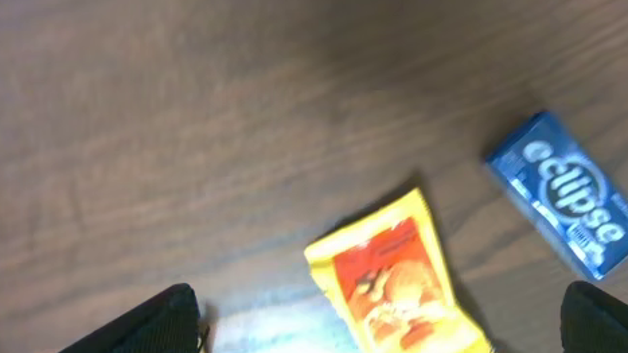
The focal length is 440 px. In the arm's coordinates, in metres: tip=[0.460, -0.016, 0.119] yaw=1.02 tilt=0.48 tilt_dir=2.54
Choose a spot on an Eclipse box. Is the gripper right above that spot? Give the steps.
Eclipse box: pixel (569, 193)
Going straight down, the gripper lands at: (368, 244)
Error right in the picture ≈ 0.094 m
Error up in the picture ≈ 0.025 m
Picture right, in the arm's axes = (cos(yaw), sin(yaw)) = (cos(1.02), sin(1.02)) = (0.523, 0.852)
Picture up, in the arm's axes = (-sin(yaw), cos(yaw)) = (-0.852, 0.523)
Move = error right × picture right + error up × picture up = 0.094 × (0.523, 0.852) + 0.025 × (-0.852, 0.523) = (0.028, 0.093) m
Goal = tip + move = (0.460, -0.016) + (0.028, 0.093) = (0.488, 0.077) m
Distance to move = √(0.028² + 0.093²) = 0.097 m
Lined up (within 0.02 m)? 0.097 ≥ 0.02, so no
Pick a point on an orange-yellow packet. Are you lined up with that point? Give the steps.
Orange-yellow packet: pixel (405, 282)
Going straight down, the gripper lands at: (368, 244)
Error right in the picture ≈ 0.017 m
Error up in the picture ≈ -0.016 m
Picture right, in the arm's axes = (cos(yaw), sin(yaw)) = (cos(1.02), sin(1.02)) = (0.523, 0.852)
Picture up, in the arm's axes = (-sin(yaw), cos(yaw)) = (-0.852, 0.523)
Move = error right × picture right + error up × picture up = 0.017 × (0.523, 0.852) + (-0.016) × (-0.852, 0.523) = (0.023, 0.006) m
Goal = tip + move = (0.460, -0.016) + (0.023, 0.006) = (0.483, -0.010) m
Distance to move = √(0.023² + 0.006²) = 0.024 m
Lined up (within 0.02 m)? 0.024 ≥ 0.02, so no
